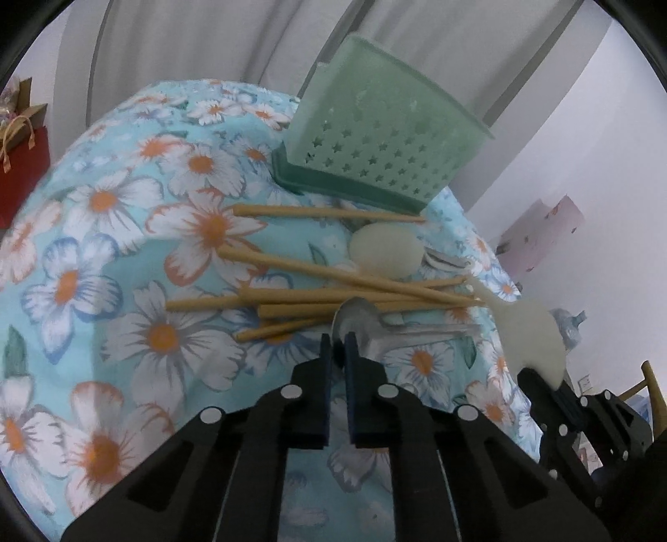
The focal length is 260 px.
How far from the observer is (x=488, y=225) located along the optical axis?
1.26 m

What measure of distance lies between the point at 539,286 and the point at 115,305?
1.76 m

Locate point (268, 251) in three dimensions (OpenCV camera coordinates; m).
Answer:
(-0.037, -0.017, 0.142)

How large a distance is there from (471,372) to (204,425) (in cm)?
17.6

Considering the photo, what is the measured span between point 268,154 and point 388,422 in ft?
0.72

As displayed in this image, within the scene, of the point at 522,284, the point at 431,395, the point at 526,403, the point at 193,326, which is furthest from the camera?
the point at 522,284

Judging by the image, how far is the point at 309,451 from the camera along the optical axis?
0.09m

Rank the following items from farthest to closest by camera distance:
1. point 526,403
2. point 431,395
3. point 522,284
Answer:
point 522,284 > point 526,403 > point 431,395

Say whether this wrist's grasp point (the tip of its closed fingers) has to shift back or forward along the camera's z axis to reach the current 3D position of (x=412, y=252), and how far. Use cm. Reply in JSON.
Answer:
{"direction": "forward", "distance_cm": 6.0}

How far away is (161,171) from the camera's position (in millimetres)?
131

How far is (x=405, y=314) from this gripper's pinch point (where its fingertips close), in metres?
0.06

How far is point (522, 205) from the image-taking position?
112.4 centimetres

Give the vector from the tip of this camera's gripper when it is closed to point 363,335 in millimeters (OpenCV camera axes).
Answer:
(16, -6, 4)

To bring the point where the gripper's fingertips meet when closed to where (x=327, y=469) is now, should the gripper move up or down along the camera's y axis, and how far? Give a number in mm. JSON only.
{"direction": "down", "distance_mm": 47}

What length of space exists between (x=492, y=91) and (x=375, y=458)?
1.62 metres

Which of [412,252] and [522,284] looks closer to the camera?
[412,252]

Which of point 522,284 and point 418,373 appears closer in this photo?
point 418,373

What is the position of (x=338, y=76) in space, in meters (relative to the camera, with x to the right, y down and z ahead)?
(0.003, -0.135, 0.130)

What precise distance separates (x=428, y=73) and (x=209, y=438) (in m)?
1.41

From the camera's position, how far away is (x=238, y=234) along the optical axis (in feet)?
0.45

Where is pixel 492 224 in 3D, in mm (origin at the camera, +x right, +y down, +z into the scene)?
(920, -326, 1258)

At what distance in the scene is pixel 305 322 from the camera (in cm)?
13.0

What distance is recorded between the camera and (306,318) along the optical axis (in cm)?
13.1

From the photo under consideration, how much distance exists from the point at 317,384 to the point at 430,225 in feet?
0.80

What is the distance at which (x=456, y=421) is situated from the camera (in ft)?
0.20

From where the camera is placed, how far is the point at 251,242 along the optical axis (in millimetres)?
140
